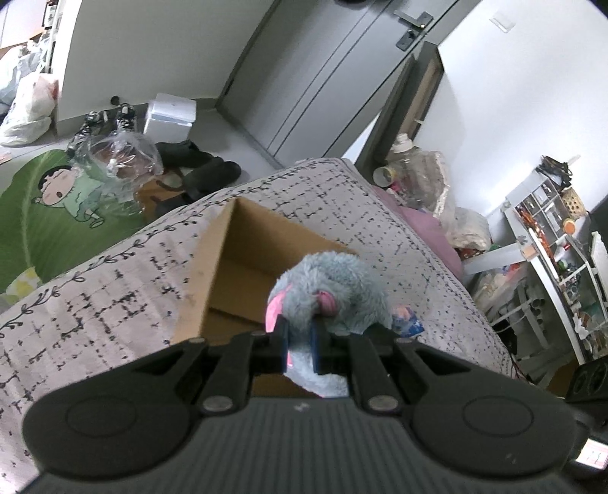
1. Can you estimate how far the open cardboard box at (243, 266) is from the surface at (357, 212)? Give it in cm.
29.7 centimetres
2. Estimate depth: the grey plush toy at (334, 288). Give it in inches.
5.8 inches
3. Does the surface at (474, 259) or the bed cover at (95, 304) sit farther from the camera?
The surface at (474, 259)
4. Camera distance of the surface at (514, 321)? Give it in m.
0.826 metres
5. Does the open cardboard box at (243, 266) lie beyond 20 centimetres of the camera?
Yep
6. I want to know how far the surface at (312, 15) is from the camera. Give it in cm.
92.6 centimetres
